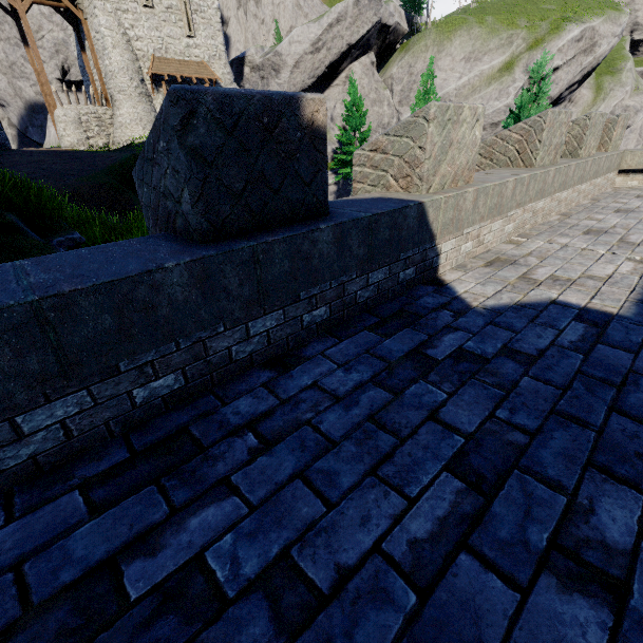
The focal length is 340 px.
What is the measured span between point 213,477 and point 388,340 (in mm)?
1927

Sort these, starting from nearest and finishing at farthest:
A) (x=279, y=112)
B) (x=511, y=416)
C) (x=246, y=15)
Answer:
(x=511, y=416) → (x=279, y=112) → (x=246, y=15)

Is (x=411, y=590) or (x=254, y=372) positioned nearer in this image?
(x=411, y=590)

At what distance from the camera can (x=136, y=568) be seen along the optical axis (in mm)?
1557

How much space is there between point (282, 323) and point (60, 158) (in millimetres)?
25969

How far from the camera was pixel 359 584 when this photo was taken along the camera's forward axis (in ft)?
4.83

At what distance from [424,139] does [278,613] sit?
4.53m

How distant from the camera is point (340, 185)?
132 feet

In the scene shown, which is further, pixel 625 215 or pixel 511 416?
pixel 625 215

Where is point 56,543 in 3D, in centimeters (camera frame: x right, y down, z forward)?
(-132, 110, 166)

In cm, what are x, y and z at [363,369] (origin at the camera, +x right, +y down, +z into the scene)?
(36, 40, 284)

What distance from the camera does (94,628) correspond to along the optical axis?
1.38 meters

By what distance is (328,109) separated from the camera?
41015 mm

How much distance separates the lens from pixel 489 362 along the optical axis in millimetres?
2897

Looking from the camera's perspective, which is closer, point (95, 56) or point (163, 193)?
point (163, 193)

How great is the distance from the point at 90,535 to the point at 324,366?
182 cm

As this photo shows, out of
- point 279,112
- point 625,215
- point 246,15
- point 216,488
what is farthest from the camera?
point 246,15

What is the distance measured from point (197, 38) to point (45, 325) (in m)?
37.0

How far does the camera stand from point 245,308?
8.71 feet

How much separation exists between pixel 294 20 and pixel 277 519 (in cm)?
6594

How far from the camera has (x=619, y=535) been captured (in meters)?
1.62

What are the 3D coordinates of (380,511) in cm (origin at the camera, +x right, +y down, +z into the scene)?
(31, 100, 176)

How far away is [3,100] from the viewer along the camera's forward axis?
51.9 m
